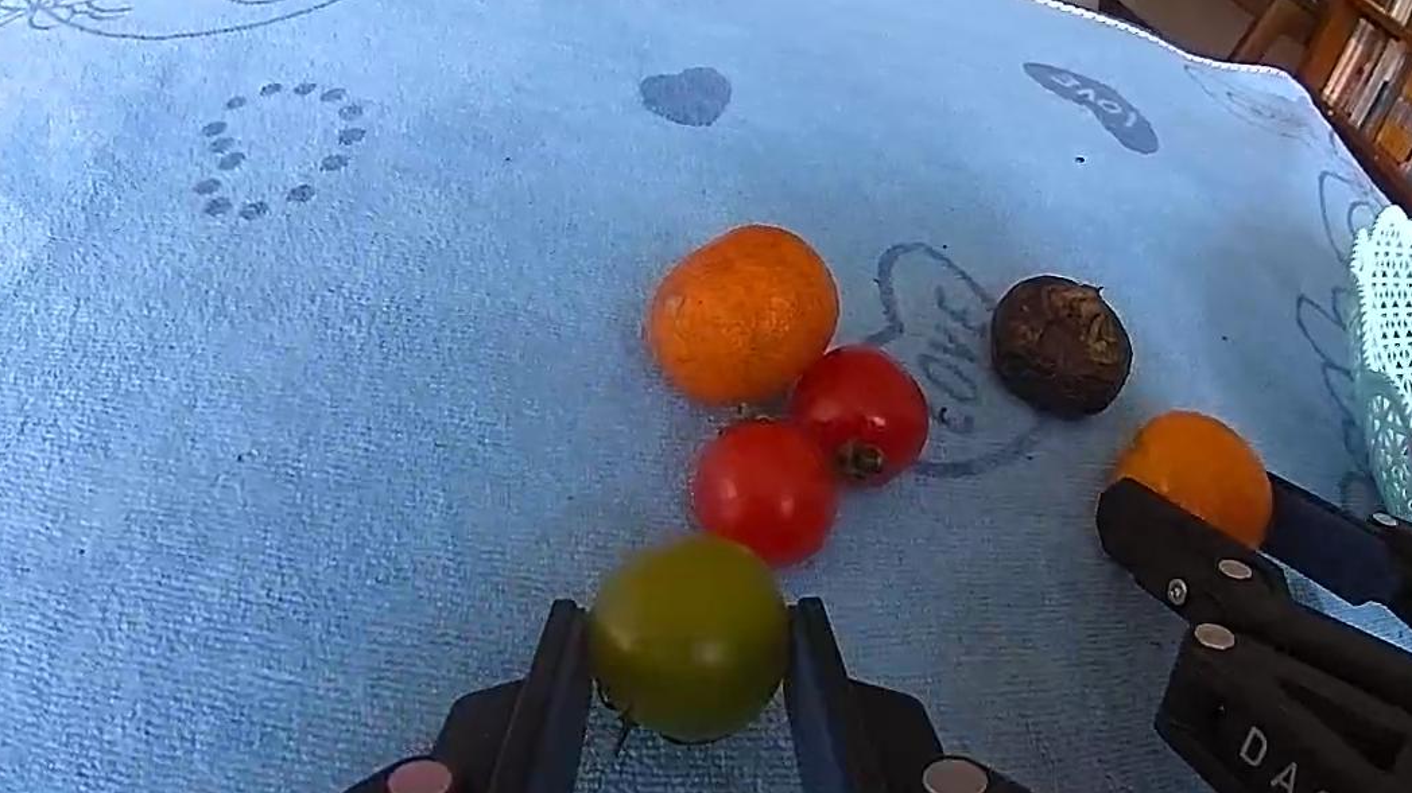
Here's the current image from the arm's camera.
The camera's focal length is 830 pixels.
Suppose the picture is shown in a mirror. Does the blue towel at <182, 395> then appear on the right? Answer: Yes
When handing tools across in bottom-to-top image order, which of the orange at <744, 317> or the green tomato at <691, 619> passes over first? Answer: The green tomato
